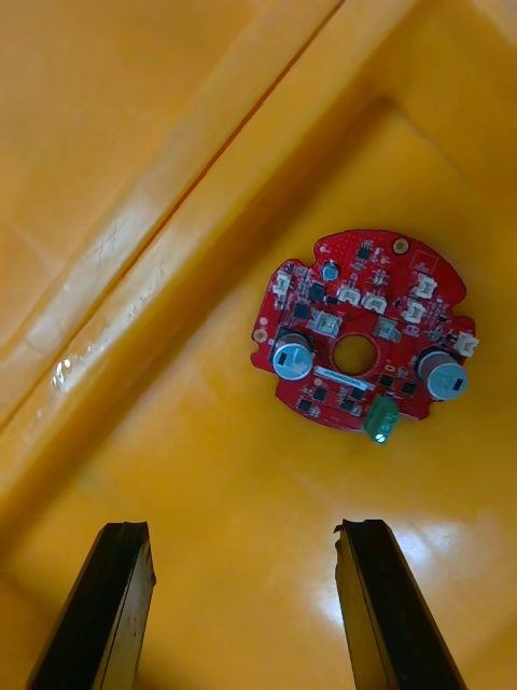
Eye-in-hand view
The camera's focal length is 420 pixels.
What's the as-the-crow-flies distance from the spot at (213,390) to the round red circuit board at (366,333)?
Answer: 74 millimetres
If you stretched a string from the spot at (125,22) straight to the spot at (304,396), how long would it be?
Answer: 176 millimetres
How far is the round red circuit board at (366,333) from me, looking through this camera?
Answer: 182 millimetres
